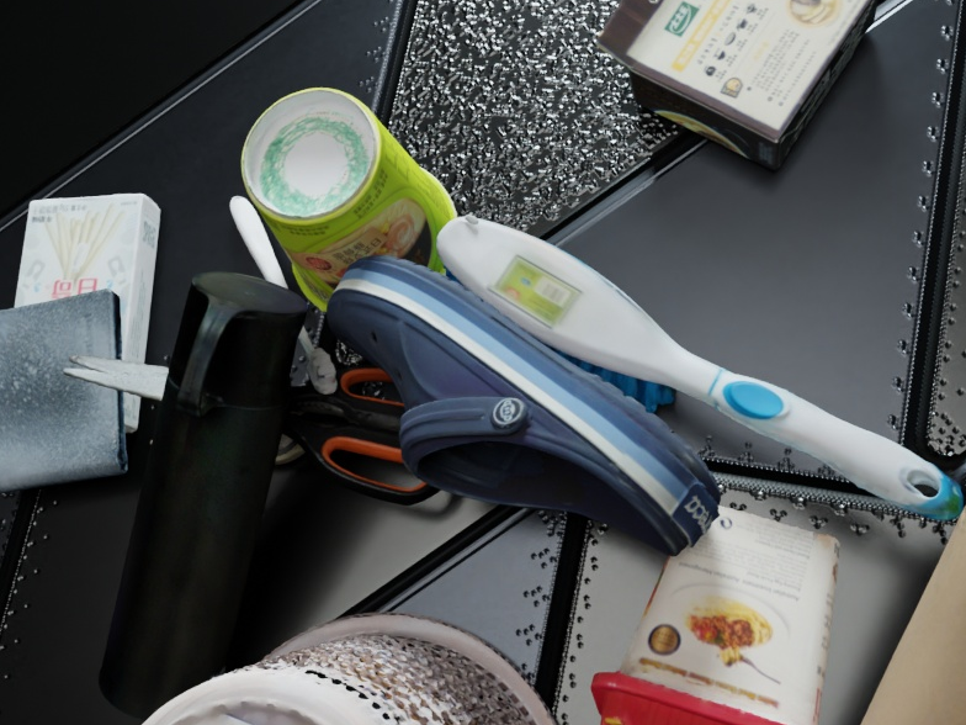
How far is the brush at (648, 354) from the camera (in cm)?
60.7
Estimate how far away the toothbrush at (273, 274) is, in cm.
69.4
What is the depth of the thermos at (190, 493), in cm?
59.9
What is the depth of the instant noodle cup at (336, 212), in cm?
66.2
